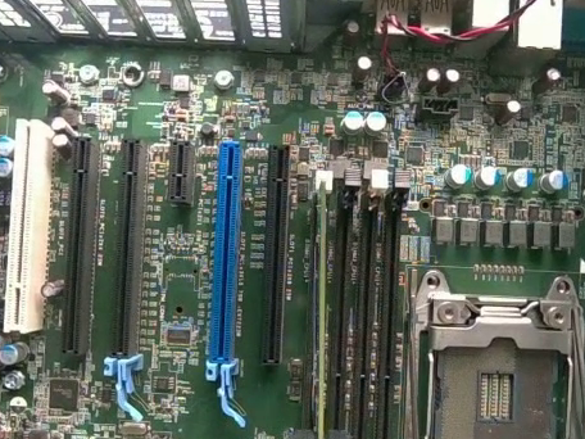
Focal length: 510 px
- If I'm looking through this camera, how far away is the spot at pixel (69,4)? [inches] Round it. Format: JSON
- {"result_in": 8}
- Locate the motherboard and estimate the distance from the camera (inches). Format: JSON
- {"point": [178, 283], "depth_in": 8}
- Depth of the open cpu socket from the viewer? [inches] Round it. Format: JSON
- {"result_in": 8}
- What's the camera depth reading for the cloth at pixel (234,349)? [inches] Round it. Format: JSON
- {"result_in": null}
- Checking: how far is the spot at pixel (249,46) from my camera right now? [inches] Round it. Format: JSON
- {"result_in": 9}
